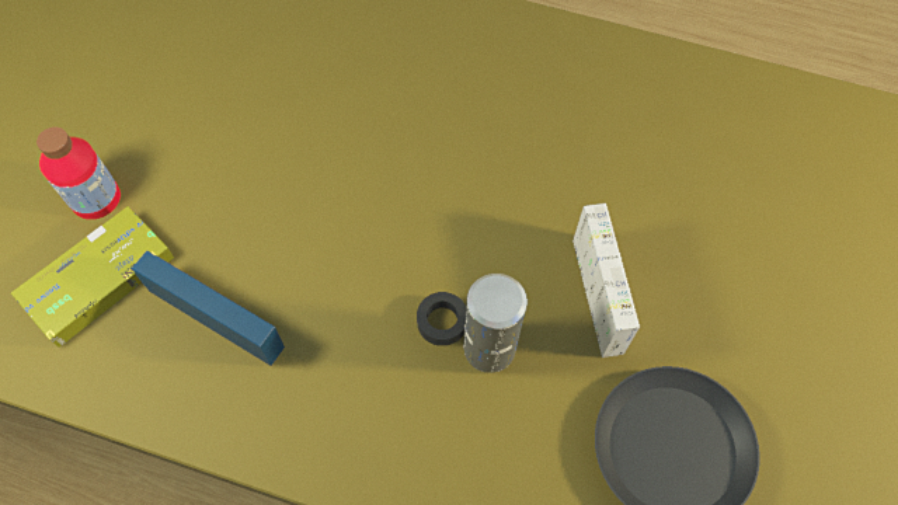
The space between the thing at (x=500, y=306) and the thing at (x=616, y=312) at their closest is 8.6 centimetres.
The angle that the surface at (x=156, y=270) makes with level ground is 0 degrees.
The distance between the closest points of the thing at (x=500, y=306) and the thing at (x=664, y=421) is 9.9 centimetres.
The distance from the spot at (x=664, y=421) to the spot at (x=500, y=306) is 22.4 centimetres.
